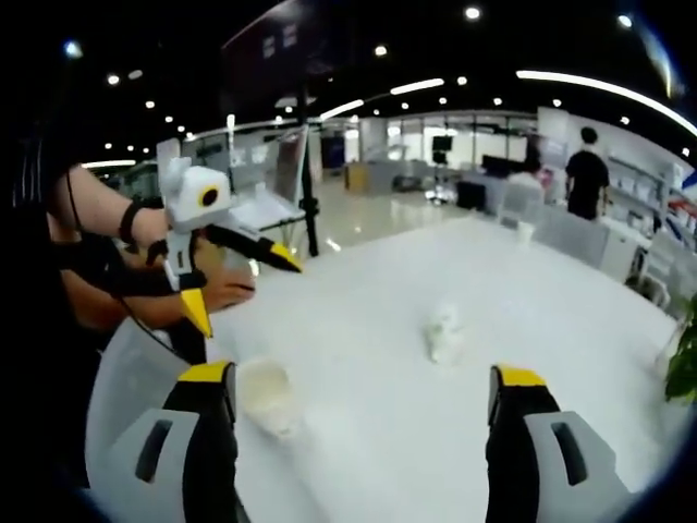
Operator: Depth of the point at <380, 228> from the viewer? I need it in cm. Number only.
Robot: 337.3
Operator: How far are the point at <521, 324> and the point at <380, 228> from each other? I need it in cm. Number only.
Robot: 305.0
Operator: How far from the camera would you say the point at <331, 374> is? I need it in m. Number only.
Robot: 0.336
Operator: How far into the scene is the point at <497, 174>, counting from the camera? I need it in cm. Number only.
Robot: 381.8
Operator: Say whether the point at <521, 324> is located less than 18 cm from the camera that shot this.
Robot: no
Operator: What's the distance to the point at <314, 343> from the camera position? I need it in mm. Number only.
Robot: 396
